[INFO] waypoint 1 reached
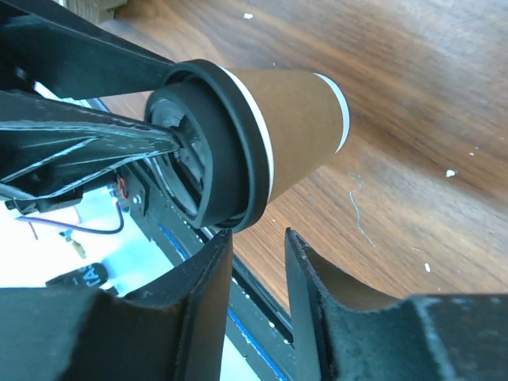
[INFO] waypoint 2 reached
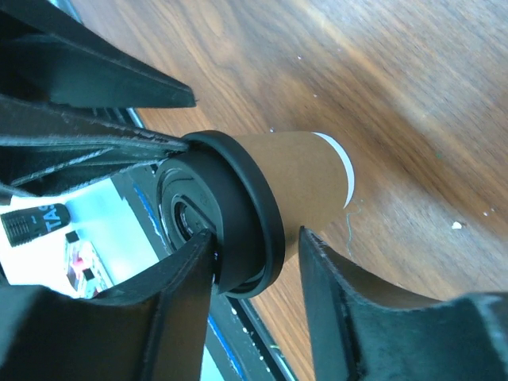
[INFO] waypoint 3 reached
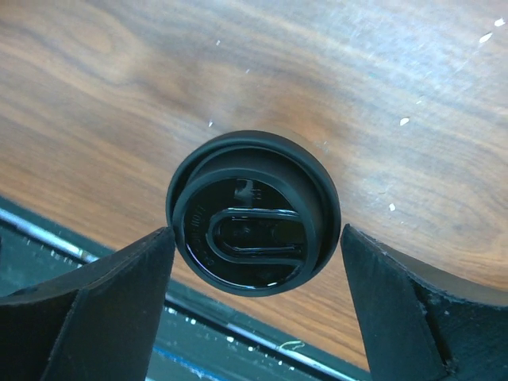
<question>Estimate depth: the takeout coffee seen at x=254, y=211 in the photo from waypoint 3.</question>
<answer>13 cm.</answer>
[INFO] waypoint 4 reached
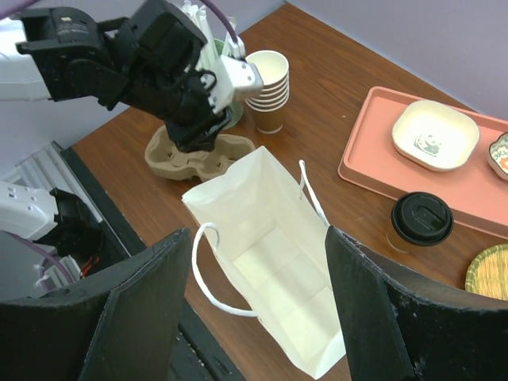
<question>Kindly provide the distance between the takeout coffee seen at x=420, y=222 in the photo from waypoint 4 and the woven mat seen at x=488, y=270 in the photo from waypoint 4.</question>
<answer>Just about 17 cm.</answer>
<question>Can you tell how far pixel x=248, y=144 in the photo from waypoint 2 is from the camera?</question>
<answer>I'd say 14 cm.</answer>
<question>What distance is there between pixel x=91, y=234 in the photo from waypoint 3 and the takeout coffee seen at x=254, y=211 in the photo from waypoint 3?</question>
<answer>I get 23 cm.</answer>
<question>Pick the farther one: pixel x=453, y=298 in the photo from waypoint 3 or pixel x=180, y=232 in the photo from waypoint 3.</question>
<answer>Pixel x=180, y=232 in the photo from waypoint 3, it's more distant.</answer>
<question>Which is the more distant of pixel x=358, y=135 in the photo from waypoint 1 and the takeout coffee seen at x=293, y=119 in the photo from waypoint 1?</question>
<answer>Pixel x=358, y=135 in the photo from waypoint 1 lies farther out.</answer>
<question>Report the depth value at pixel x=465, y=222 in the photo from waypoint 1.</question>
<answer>17 cm from the camera.</answer>
